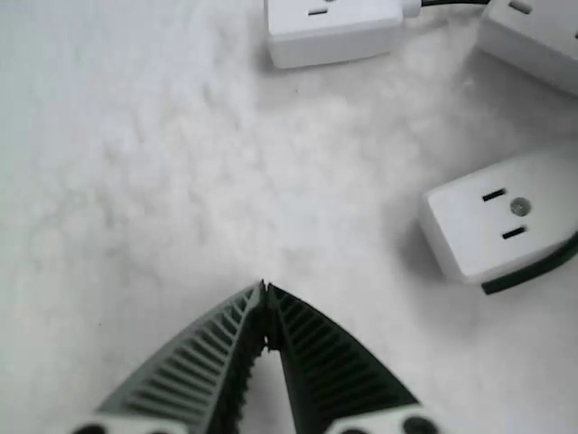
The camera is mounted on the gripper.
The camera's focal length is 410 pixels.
**Work out how far the spot at (567, 49) is from the camera's viewpoint.
[A] 13 cm [B] 21 cm**
[A] 13 cm

**How far does the camera sit from the spot at (179, 147)?
[A] 37 cm [B] 18 cm**
[B] 18 cm

**what depth is the spot at (145, 117) at
[A] 6 cm [B] 10 cm [C] 3 cm [D] 18 cm**
[D] 18 cm

**how far the spot at (163, 35) from the spot at (219, 244)
[A] 17 cm [B] 10 cm [C] 6 cm [D] 4 cm**
[B] 10 cm

**Which sits closer to the camera, the spot at (163, 35) or the spot at (219, 244), in this frame?
[A] the spot at (219, 244) [B] the spot at (163, 35)**
[A] the spot at (219, 244)

**How far does the spot at (329, 165) sit from the spot at (170, 319)?
[A] 14 cm [B] 22 cm [C] 9 cm**
[C] 9 cm

**depth from camera for the spot at (329, 165)
[A] 33 cm [B] 16 cm [C] 146 cm [D] 69 cm**
[B] 16 cm

**I'd like the distance from the camera to the spot at (170, 319).
[A] 24 cm [B] 16 cm**
[B] 16 cm

